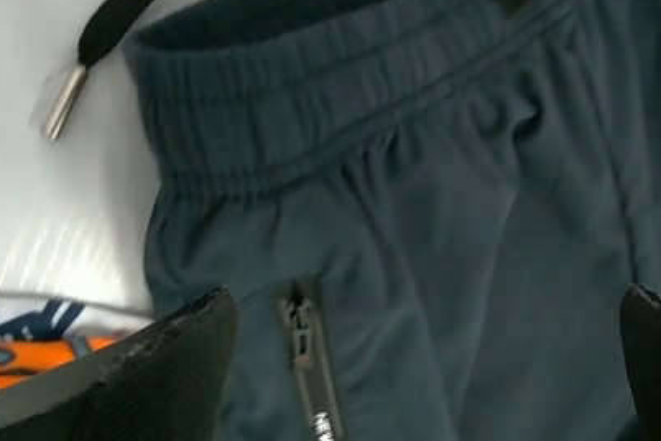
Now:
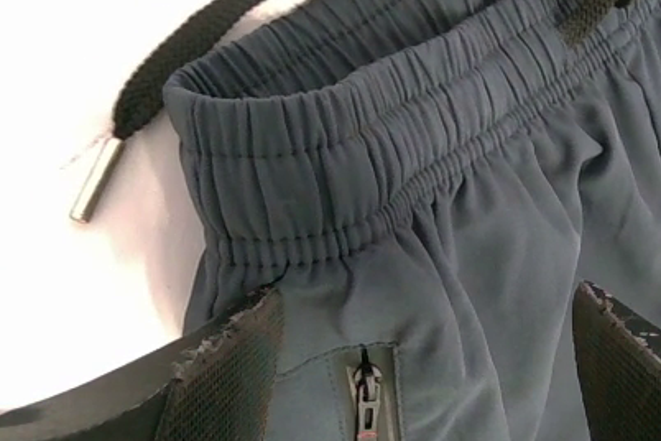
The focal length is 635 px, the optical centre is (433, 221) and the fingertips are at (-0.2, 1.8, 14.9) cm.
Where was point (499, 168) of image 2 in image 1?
[431, 125]
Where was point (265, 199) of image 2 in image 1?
[204, 140]
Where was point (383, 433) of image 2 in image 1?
[317, 357]
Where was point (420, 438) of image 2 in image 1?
[349, 361]
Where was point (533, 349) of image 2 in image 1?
[463, 290]
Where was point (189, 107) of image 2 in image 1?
[139, 60]
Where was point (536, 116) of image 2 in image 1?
[472, 79]
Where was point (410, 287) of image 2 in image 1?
[332, 221]
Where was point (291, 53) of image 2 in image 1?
[241, 17]
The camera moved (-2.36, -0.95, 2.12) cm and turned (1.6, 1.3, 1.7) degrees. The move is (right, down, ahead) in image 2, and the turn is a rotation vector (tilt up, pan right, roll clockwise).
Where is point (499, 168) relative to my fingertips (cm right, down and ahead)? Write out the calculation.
Match in image 1: (431, 125)
Lens distortion: small
With the camera's turn undone = (431, 125) rotated by (-1.6, -1.3, -1.7) degrees = (414, 143)
Parallax in x = 414 - 499 = -85 px
Pixels from centre = 414 - 433 = -19 px
Depth = (focal length · move right - pixels from centre · move ahead) / parallax = (635 · (-2.36) - (-19) · 2.12) / (-85) = (-1498.6 - (-40.28)) / (-85) = -1458.32 / (-85) = 17.2 cm
Right of the camera = (x - centre x) · depth / focal length = (499 - 433) · 17.2 / 635 = 1.8 cm
Down from the camera = (y - centre y) · depth / focal length = (168 - 221) · 17.2 / 635 = -1.4 cm
Offset = (right, down, depth) - fingertips = (1.8, -1.4, 17.2) - (-0.2, 1.8, 14.9) = (2.0, -3.2, 2.3) cm
Is that point where the fingertips would close? no
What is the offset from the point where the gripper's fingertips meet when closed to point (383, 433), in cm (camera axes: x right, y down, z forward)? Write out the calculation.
Match in image 1: (317, 357)
Lens distortion: small
With the camera's turn undone = (317, 357) rotated by (-1.6, -1.3, -1.7) degrees = (306, 380)
Parallax in x = 306 - 383 = -77 px
Pixels from centre = 306 - 433 = -127 px
Depth = (focal length · move right - pixels from centre · move ahead) / parallax = (635 · (-2.36) - (-127) · 2.12) / (-77) = (-1498.6 - (-269.24)) / (-77) = -1229.36 / (-77) = 16.0 cm
Right of the camera = (x - centre x) · depth / focal length = (383 - 433) · 16.0 / 635 = -1.3 cm
Down from the camera = (y - centre y) · depth / focal length = (433 - 221) · 16.0 / 635 = 5.3 cm
Offset = (right, down, depth) - fingertips = (-1.3, 5.3, 16.0) - (-0.2, 1.8, 14.9) = (-1.1, 3.5, 1.1) cm
Is that point where the fingertips would close? no
